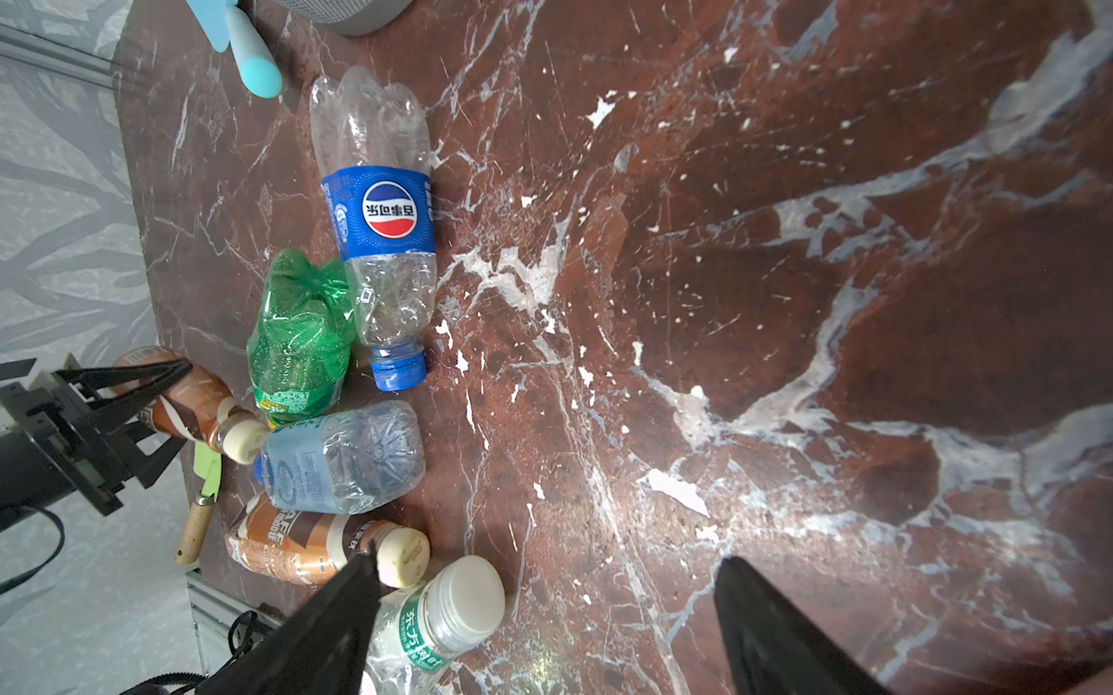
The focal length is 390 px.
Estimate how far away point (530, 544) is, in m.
0.219
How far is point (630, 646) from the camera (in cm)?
19.0
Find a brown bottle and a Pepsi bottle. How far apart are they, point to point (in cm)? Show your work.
Brown bottle: pixel (195, 411), depth ~ 32.9 cm
Pepsi bottle: pixel (368, 128), depth ~ 19.6 cm
Offset in the image plane ~ 25.5 cm
Depth offset = 32.9 - 19.6 = 13.3 cm
Straight-line distance = sqrt(offset in the image plane**2 + depth offset**2) = sqrt(25.5**2 + 13.3**2) = 28.8 cm
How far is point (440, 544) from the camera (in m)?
0.262
